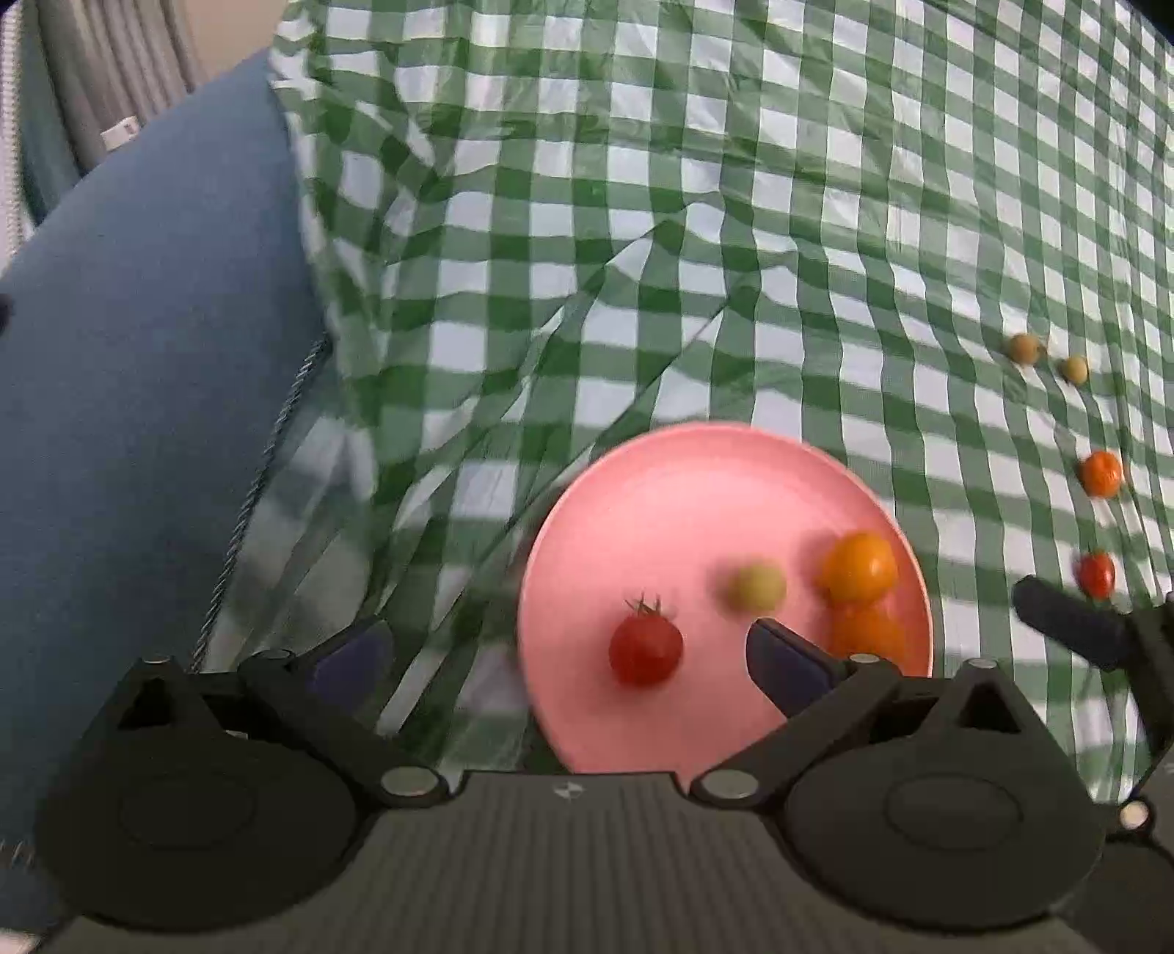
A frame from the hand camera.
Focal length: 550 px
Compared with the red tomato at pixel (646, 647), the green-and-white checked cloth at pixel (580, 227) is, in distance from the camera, farther.
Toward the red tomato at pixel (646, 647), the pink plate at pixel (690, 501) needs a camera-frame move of 2.9 cm to the left, 5.6 cm down and 5.7 cm back.
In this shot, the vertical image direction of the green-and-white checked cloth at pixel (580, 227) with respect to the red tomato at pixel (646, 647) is up.
